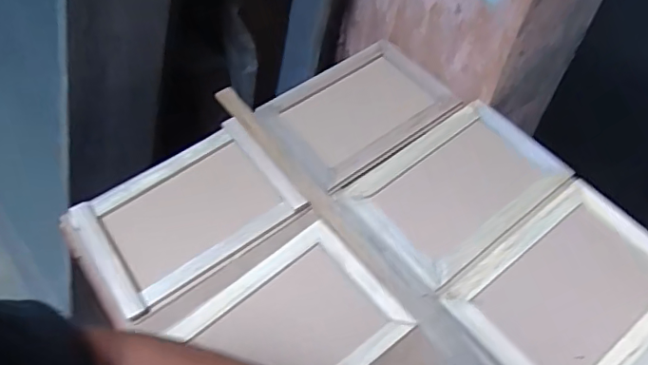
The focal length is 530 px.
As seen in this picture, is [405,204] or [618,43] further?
[618,43]

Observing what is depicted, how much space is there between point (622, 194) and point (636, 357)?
1.178 ft

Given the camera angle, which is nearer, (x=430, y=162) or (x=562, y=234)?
(x=562, y=234)

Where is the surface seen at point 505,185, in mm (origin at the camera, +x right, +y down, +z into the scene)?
(273, 5, 801)

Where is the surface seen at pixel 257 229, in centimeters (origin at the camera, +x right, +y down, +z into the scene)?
(-9.7, 6.9, 78.6)

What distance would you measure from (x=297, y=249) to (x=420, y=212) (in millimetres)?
185

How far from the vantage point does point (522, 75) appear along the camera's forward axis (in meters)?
0.895

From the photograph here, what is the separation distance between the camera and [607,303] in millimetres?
700

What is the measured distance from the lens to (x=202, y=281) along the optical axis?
0.738 m

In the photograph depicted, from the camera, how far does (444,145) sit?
2.779 ft

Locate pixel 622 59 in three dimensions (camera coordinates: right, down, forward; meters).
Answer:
(0.483, -0.199, 0.864)

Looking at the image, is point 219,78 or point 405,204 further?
point 219,78

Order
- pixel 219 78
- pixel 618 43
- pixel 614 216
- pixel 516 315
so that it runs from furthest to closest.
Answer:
1. pixel 219 78
2. pixel 618 43
3. pixel 614 216
4. pixel 516 315

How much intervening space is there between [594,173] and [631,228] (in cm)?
19.9

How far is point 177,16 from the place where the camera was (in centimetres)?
102.5

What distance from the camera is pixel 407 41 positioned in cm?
98.5

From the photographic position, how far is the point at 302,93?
92.2 cm

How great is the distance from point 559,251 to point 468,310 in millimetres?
163

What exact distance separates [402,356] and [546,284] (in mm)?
216

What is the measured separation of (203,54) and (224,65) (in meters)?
0.054

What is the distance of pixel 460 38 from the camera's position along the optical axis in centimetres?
87.6

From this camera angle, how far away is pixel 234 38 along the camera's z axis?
3.662ft

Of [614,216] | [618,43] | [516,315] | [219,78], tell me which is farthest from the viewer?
[219,78]
